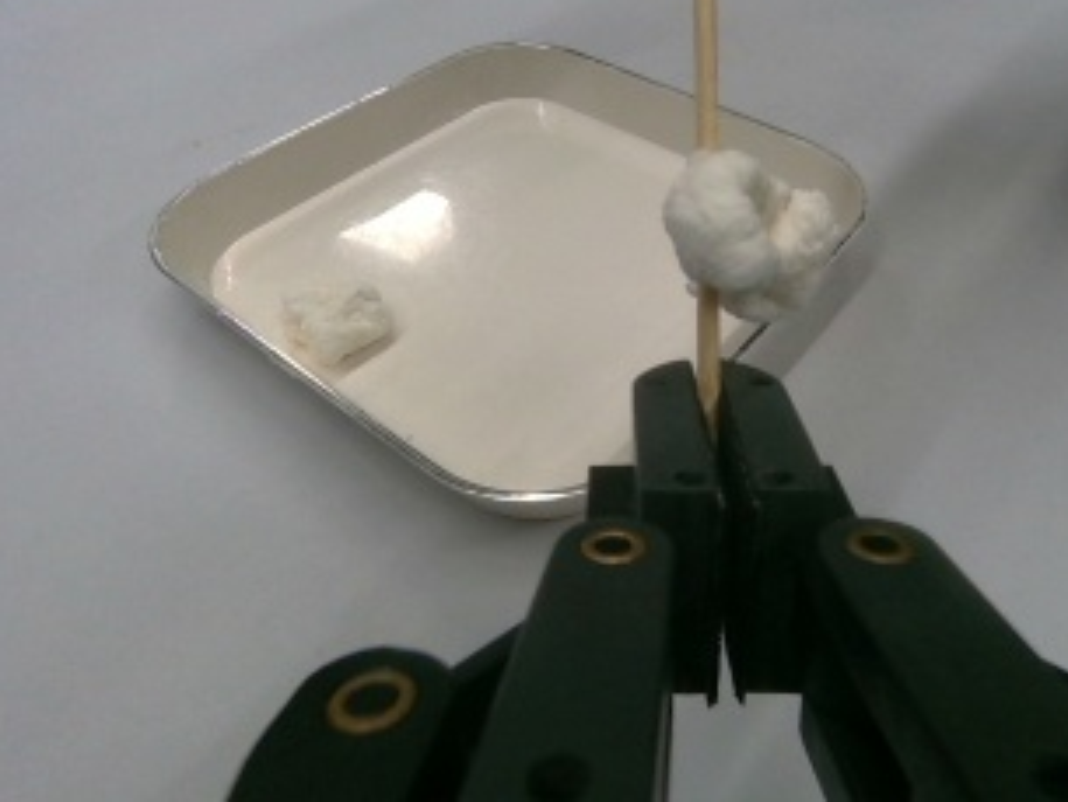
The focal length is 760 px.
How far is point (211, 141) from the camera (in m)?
0.252
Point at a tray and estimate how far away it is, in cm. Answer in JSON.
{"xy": [467, 190], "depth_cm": 23.2}
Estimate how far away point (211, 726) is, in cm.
13.0
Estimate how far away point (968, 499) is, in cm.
16.5
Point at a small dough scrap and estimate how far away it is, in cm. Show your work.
Pixel: (337, 316)
Edge pixels: (285, 325), (390, 325)
Span in the image = 390 − 285 = 105 px
Physical span ≈ 2.5 cm
Distance = focal length × physical span / span in the image = 760 × 2.5 / 105 = 18.1 cm
